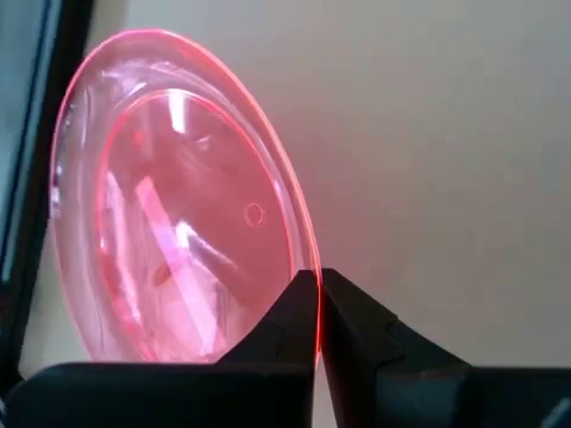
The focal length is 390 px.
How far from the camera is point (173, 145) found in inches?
6.03

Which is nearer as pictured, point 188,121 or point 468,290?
point 468,290

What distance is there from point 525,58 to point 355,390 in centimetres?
9.1

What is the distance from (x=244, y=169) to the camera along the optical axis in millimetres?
137

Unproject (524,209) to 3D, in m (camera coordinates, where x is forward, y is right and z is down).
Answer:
(0.099, 0.061, -0.001)

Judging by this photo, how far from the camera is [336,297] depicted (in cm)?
8.5

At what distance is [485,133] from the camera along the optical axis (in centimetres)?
10.3

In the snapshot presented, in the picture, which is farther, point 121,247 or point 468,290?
point 121,247

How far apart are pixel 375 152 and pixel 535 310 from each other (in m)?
0.059

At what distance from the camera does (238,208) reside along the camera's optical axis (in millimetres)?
139

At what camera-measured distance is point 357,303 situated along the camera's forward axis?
0.082 m

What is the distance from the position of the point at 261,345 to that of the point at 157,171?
0.113 metres

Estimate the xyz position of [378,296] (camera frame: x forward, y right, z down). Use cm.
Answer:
(11.6, 2.8, 2.5)

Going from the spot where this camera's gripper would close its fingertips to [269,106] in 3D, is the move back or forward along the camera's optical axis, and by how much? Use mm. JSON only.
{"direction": "forward", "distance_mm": 25}

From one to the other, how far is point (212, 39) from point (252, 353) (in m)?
0.126

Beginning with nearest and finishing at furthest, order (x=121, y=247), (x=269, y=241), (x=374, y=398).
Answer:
(x=374, y=398) → (x=269, y=241) → (x=121, y=247)

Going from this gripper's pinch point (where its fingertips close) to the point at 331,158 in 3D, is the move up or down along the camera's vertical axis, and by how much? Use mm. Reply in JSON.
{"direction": "up", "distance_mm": 38}

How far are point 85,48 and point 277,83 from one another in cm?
11.6

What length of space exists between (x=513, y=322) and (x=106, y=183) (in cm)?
16.3

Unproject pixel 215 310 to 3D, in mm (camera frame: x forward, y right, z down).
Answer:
(143, -26, 36)

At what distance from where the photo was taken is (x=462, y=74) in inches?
4.17

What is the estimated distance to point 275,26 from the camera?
133 mm

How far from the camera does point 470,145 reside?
105 mm

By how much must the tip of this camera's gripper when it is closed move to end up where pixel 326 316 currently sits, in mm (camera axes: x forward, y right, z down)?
(-22, 1, 3)

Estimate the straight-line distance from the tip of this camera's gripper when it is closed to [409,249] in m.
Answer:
0.030

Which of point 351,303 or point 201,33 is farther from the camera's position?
point 201,33

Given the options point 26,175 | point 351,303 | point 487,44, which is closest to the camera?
point 351,303
